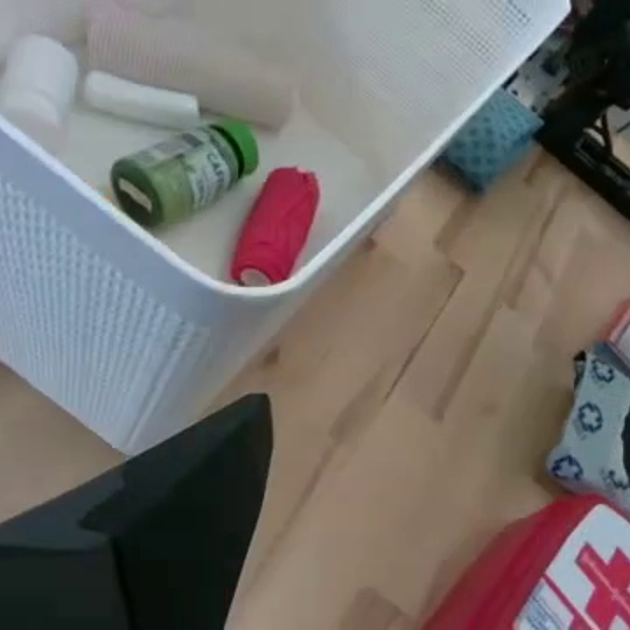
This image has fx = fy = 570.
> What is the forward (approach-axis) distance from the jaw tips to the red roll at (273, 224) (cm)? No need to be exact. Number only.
31
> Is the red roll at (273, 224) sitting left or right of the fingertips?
left
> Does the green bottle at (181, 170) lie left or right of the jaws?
left
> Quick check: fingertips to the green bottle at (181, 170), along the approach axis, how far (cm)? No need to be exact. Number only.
30
